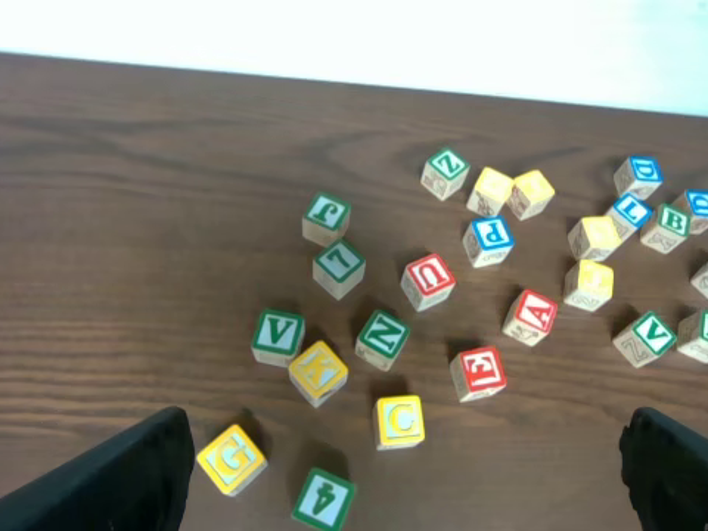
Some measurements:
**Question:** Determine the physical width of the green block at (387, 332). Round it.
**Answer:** 1 inch.

